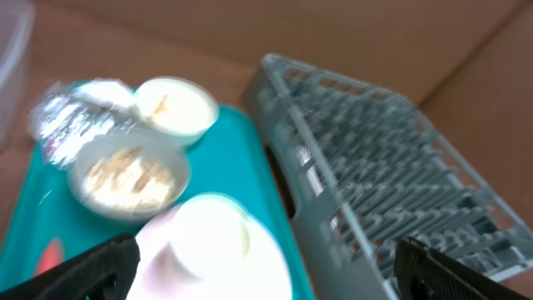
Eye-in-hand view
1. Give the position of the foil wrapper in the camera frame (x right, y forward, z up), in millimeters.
(-234, 317, 37)
